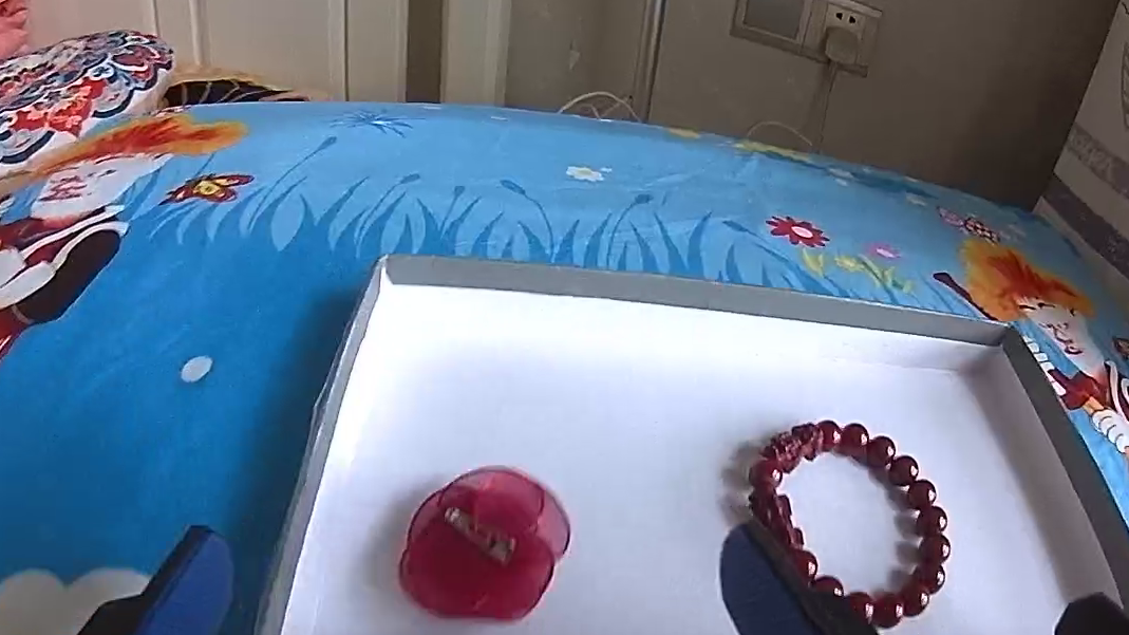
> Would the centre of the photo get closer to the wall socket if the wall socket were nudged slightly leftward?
Yes.
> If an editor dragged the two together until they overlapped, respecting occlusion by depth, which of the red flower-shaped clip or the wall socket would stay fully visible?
The red flower-shaped clip.
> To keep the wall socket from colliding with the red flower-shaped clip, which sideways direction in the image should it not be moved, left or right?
Left.
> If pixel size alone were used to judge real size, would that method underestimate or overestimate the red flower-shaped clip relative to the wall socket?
Overestimate.
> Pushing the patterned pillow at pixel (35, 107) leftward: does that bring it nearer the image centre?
No.
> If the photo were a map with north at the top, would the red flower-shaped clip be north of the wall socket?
No.
